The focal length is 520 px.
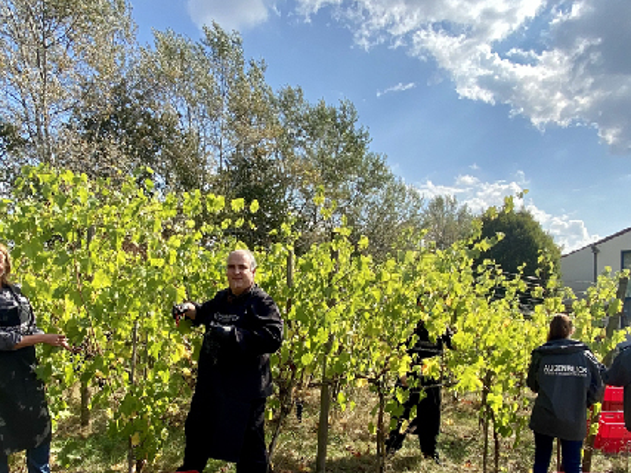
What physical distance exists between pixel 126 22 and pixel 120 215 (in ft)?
49.7

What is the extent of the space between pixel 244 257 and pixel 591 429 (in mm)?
3200

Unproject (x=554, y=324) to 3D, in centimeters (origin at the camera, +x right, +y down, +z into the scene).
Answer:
(164, 61, 376)

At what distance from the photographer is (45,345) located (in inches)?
115

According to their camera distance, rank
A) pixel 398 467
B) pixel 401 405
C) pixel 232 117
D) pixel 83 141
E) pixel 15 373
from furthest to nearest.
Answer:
pixel 232 117
pixel 83 141
pixel 398 467
pixel 401 405
pixel 15 373

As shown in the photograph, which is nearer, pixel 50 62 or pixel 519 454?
pixel 519 454

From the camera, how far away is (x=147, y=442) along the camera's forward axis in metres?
3.10

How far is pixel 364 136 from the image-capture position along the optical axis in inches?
869

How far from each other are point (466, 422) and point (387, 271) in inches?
109

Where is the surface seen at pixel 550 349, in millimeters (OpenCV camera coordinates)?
(1575, 768, 3678)

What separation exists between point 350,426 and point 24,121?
11721mm

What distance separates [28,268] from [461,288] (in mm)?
3177

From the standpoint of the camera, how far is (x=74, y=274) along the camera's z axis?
10.3 ft

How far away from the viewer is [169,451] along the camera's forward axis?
4179 mm

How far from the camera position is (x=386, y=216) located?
2298 cm

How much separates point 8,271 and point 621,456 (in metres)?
5.54

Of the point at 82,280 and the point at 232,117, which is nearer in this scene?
the point at 82,280

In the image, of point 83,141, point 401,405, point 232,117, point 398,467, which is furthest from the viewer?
point 232,117

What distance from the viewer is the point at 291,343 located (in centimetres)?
369

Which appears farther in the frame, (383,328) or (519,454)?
(519,454)

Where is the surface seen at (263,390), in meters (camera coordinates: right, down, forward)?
(-0.31, 0.91, 3.04)

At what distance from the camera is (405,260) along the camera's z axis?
482cm

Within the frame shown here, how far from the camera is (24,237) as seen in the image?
115 inches
